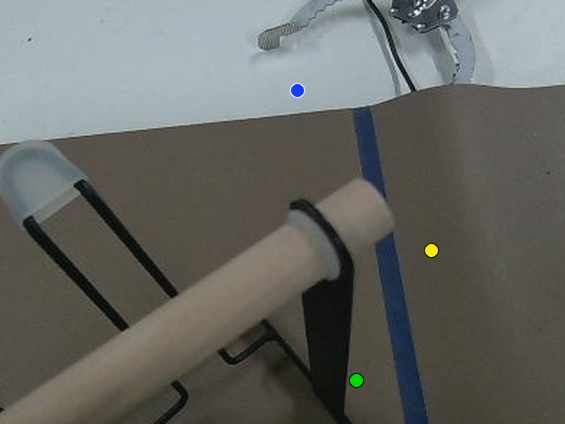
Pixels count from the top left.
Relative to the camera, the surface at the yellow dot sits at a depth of 33.1 cm.
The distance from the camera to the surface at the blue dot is 52.2 cm.
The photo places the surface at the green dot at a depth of 30.2 cm.
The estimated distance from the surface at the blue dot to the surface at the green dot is 27.9 cm.
